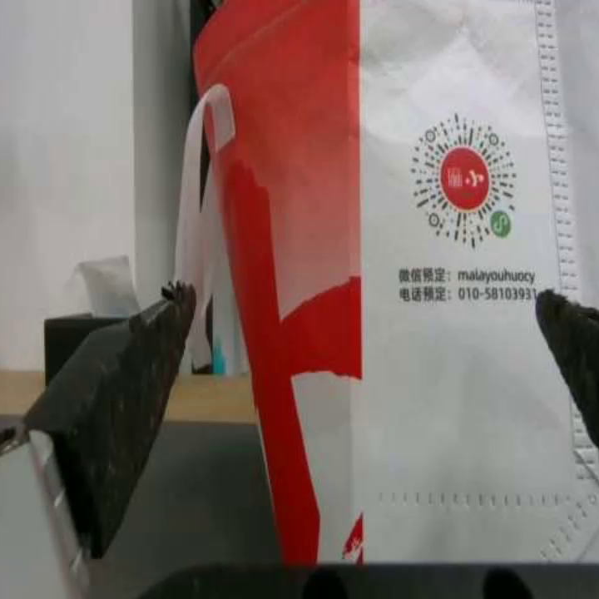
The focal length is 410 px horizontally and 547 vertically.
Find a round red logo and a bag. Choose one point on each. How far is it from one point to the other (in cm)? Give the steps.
Round red logo: at (462, 171), depth ≈ 18.1 cm
Bag: at (391, 202), depth ≈ 17.9 cm
Gap in the image plane ≈ 3.4 cm
Depth gap = 18.1 - 17.9 = 0.2 cm
Distance = √(gap in the image plane² + depth gap²) = √(3.4² + 0.2²) = 3.4 cm
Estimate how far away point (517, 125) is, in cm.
18.5
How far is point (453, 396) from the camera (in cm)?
17.2
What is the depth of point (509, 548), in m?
0.171
